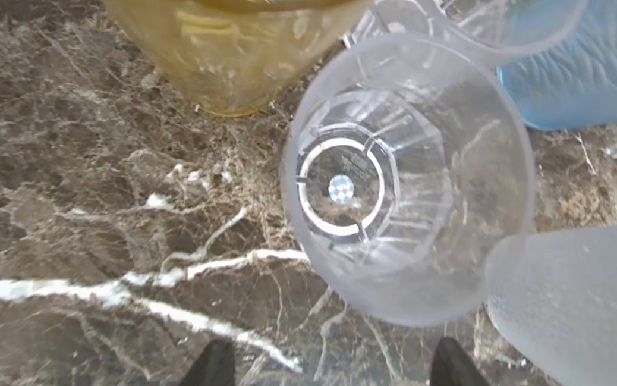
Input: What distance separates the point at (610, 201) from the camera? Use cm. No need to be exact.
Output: Roughly 25 cm.
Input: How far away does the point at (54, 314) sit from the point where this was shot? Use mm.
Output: Roughly 184 mm.
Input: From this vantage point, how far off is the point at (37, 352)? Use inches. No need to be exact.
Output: Roughly 7 in.
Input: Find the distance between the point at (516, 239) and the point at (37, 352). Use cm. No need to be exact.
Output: Roughly 19 cm.
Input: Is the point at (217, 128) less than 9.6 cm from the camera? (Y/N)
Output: N.
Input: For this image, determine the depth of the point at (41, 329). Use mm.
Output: Roughly 183 mm.
